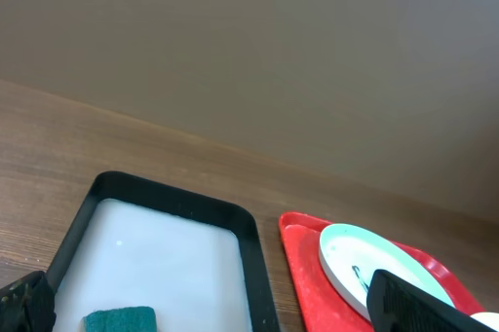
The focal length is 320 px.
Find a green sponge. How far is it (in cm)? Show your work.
Position in the image: (120, 329)
Edges: (85, 328), (156, 328)
Span in pixels = 156 - 85 = 71 px
Physical span ≈ 4.7 cm
Depth = focal length × physical span / span in pixels = 320 × 4.7 / 71 = 21.2 cm
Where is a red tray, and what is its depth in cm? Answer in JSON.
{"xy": [332, 320], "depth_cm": 33.1}
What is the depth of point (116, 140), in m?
0.50
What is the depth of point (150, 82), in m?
0.56
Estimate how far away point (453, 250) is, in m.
0.59
